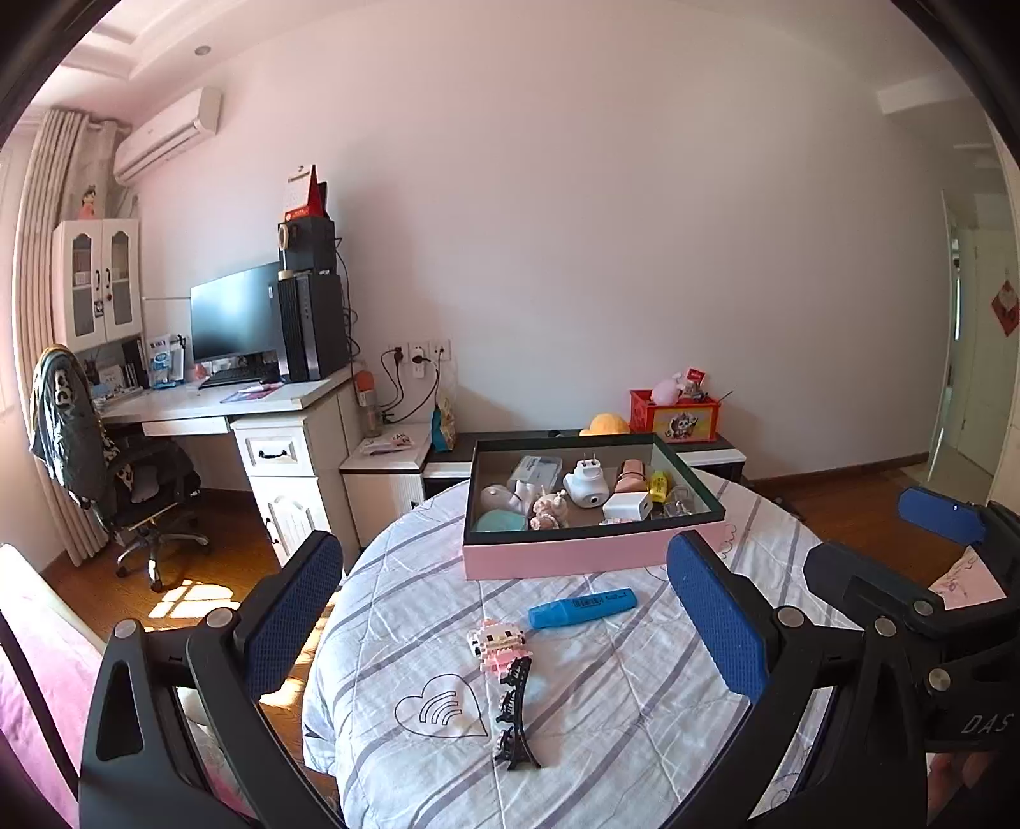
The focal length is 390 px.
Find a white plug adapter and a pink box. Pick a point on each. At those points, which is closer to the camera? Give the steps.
White plug adapter: at (587, 488), depth ≈ 47.9 cm
Pink box: at (574, 558), depth ≈ 37.2 cm
Comparison: 37.2 < 47.9
Closer to the camera: pink box
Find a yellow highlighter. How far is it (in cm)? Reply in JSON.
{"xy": [658, 488], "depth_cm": 46.9}
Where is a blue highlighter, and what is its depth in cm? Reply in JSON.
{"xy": [582, 606], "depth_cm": 31.8}
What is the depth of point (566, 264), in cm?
142.7
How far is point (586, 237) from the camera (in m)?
1.392
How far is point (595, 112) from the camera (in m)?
1.219
